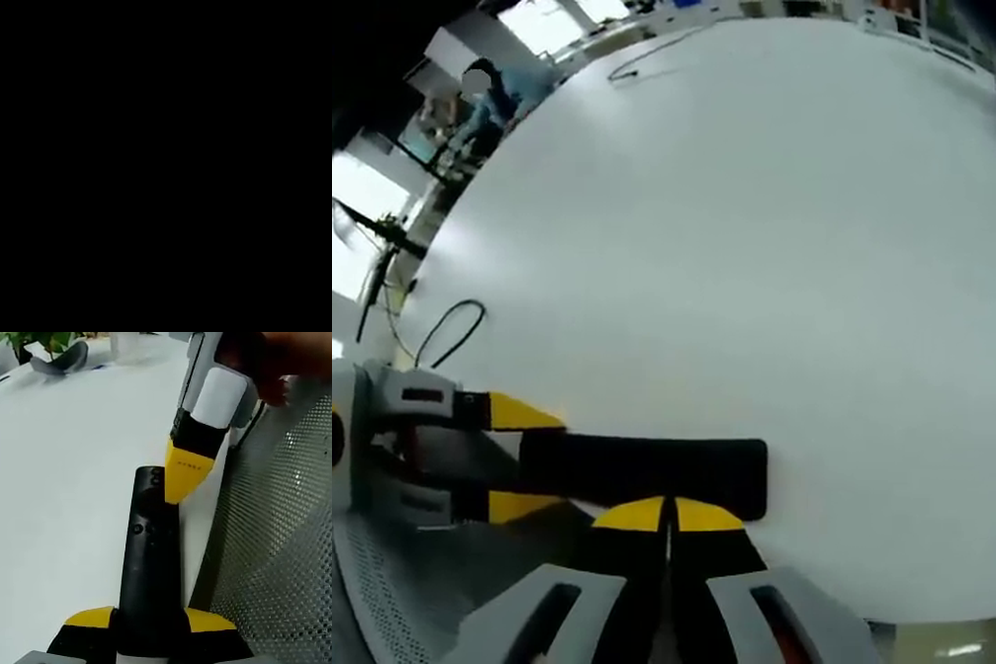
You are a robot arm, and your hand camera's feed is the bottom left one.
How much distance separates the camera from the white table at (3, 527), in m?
0.156 m.
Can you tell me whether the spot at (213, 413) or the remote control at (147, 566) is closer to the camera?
The spot at (213, 413).
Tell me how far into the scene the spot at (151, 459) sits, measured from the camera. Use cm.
21.8 cm.
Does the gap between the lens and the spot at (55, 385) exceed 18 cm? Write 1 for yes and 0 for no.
1
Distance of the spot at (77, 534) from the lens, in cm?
15.7 cm.
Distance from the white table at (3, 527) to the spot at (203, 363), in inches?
8.3 in.
